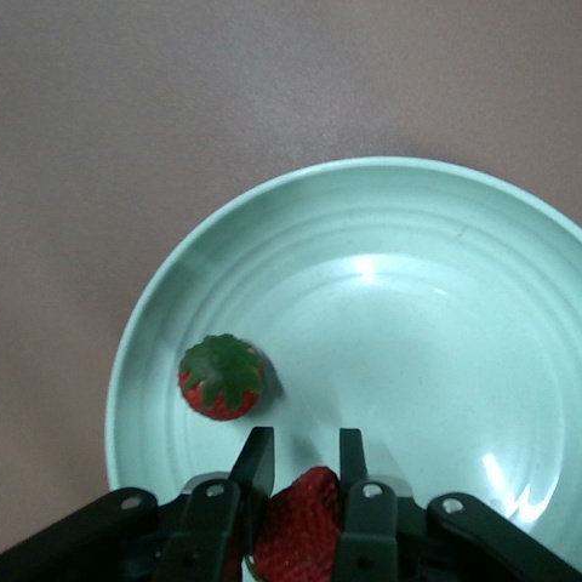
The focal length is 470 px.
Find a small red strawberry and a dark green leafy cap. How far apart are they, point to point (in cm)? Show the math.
Small red strawberry: at (301, 521), depth ≈ 13.3 cm
Dark green leafy cap: at (223, 377), depth ≈ 16.7 cm
Offset across the image ≈ 4.6 cm
Depth offset = 16.7 − 13.3 = 3.4 cm
Total distance = √(offset across the image² + depth offset²) = √(4.6² + 3.4²) = 5.7 cm
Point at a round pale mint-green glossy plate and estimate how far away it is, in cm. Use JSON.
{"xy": [525, 340], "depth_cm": 17.4}
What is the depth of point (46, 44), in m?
0.205
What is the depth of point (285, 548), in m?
0.129
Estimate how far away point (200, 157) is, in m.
0.197
